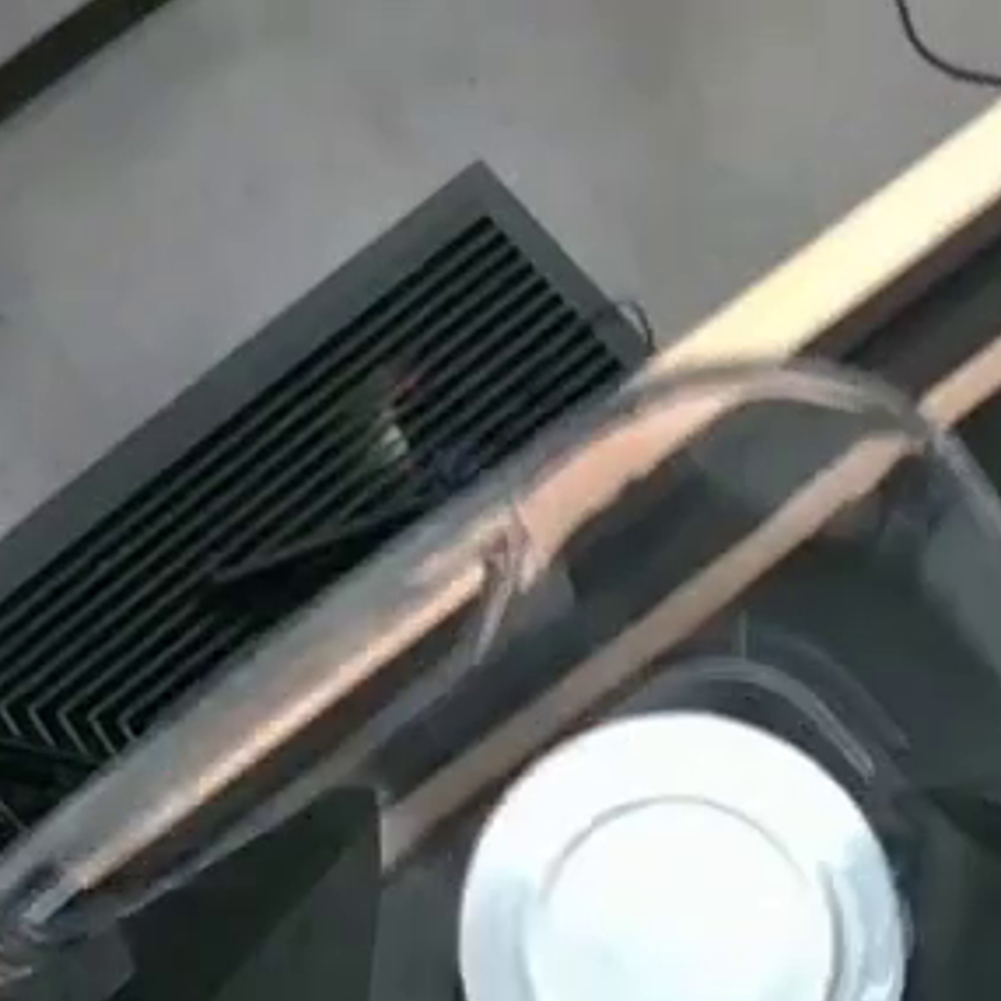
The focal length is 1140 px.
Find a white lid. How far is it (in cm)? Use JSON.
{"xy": [680, 925], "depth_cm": 9.0}
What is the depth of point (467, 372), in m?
0.599
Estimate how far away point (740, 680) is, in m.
0.226
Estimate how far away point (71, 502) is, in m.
0.609
